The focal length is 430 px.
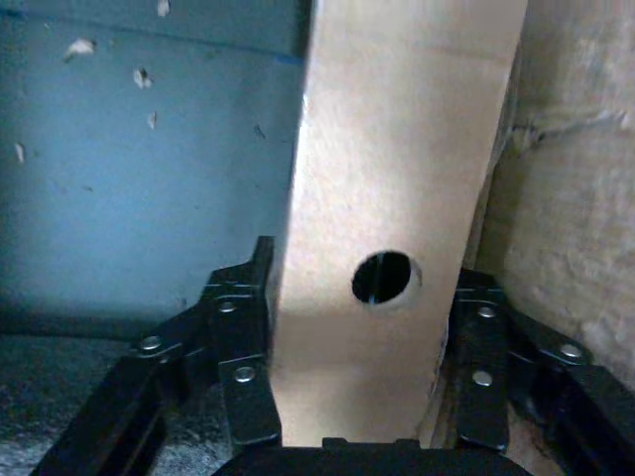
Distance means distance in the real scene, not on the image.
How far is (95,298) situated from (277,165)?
137 millimetres

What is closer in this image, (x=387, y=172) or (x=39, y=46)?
(x=387, y=172)

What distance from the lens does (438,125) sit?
0.337 ft

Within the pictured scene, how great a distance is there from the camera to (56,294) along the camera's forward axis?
25.9 centimetres

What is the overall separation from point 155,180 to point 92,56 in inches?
2.77

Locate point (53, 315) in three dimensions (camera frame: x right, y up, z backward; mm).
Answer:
(-160, -47, -263)

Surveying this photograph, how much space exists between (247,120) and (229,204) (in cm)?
4.9

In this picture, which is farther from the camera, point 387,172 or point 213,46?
point 213,46

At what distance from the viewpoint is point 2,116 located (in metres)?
0.231

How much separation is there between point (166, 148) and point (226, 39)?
6.7 centimetres

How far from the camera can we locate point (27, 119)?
0.763ft

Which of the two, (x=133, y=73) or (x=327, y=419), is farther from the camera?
(x=133, y=73)

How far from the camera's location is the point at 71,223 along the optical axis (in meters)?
0.250

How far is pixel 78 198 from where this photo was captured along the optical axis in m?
0.246

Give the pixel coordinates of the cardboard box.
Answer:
(378, 218)

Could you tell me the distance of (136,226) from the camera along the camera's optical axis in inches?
9.98

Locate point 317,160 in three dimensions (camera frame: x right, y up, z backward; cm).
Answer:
(0.0, 1.8, -10.2)

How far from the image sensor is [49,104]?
232 mm
